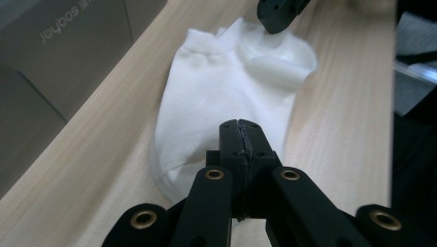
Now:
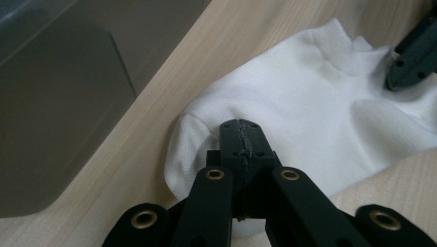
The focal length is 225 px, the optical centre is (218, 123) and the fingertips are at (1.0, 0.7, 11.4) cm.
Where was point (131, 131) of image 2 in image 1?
[60, 151]
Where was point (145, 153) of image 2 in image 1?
[73, 171]
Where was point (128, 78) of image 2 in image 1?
[50, 105]
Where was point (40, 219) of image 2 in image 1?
out of view
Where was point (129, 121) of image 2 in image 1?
[59, 142]
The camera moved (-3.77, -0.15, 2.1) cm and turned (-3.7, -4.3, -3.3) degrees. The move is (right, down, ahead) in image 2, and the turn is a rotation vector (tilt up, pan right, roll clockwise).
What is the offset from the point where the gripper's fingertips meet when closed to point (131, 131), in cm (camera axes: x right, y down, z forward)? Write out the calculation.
Match in image 1: (60, 151)
Lens distortion: small
Without the rotation = (60, 151) rotated by (3.7, 4.3, 3.3) degrees = (84, 127)
Disparity in x = 84 - 131 = -47 px
Pixels from centre = 84 - 218 = -134 px
Depth = (focal length · move right - pixels from centre · move ahead) / disparity = (225 · (-3.77) - (-134) · 2.1) / (-47) = (-848.25 - (-281.4)) / (-47) = -566.85 / (-47) = 12.1 cm
Right of the camera = (x - centre x) · depth / focal length = (131 - 218) · 12.1 / 225 = -4.7 cm
Down from the camera = (y - centre y) · depth / focal length = (131 - 123) · 12.1 / 225 = 0.4 cm
Offset = (right, down, depth) - fingertips = (-4.7, 0.4, 12.1) - (1.0, 0.7, 11.4) = (-5.7, -0.3, 0.7) cm
Between the fingers? no
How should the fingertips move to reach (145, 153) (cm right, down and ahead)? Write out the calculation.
Match in image 1: (73, 171)
Lens distortion: small
Without the rotation = (73, 171) rotated by (3.7, 4.3, 3.3) degrees = (95, 147)
Disparity in x = 95 - 145 = -50 px
Pixels from centre = 95 - 218 = -123 px
Depth = (focal length · move right - pixels from centre · move ahead) / disparity = (225 · (-3.77) - (-123) · 2.1) / (-50) = (-848.25 - (-258.3)) / (-50) = -589.95 / (-50) = 11.8 cm
Right of the camera = (x - centre x) · depth / focal length = (145 - 218) · 11.8 / 225 = -3.8 cm
Down from the camera = (y - centre y) · depth / focal length = (153 - 123) · 11.8 / 225 = 1.6 cm
Offset = (right, down, depth) - fingertips = (-3.8, 1.6, 11.8) - (1.0, 0.7, 11.4) = (-4.8, 0.9, 0.4) cm
Between the fingers? maybe
